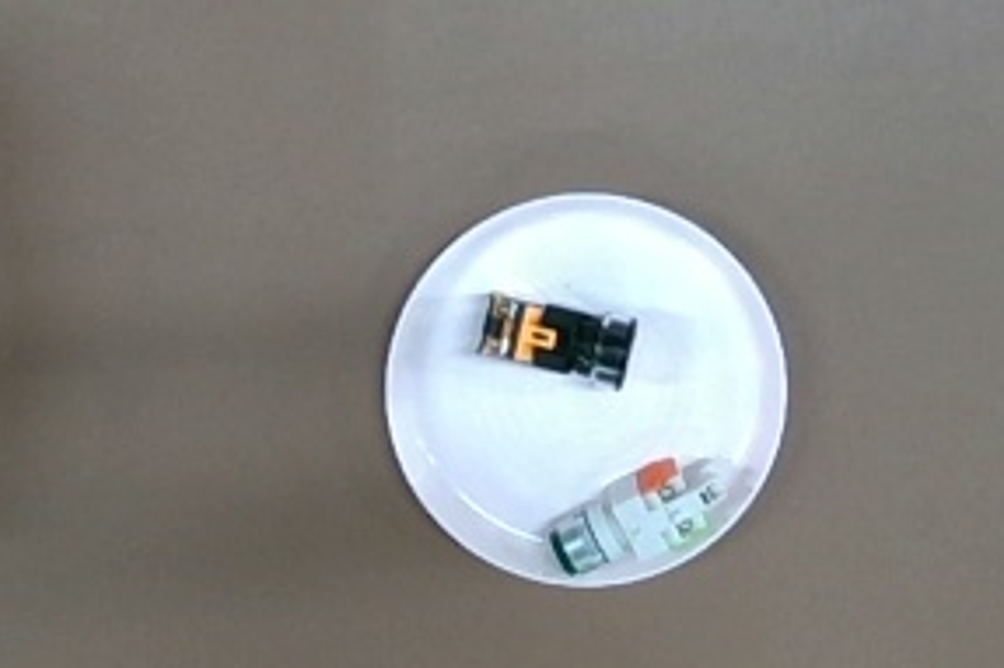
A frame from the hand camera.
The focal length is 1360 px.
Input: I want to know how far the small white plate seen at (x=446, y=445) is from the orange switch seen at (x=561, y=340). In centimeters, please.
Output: Roughly 8.2 centimeters in a straight line.
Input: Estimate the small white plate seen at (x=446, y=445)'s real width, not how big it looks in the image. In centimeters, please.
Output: Somewhere near 18.5 centimeters.
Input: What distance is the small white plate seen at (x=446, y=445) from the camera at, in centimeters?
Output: The depth is 64.2 centimeters.
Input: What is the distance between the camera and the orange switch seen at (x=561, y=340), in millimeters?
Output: It's roughly 607 millimeters from the lens.
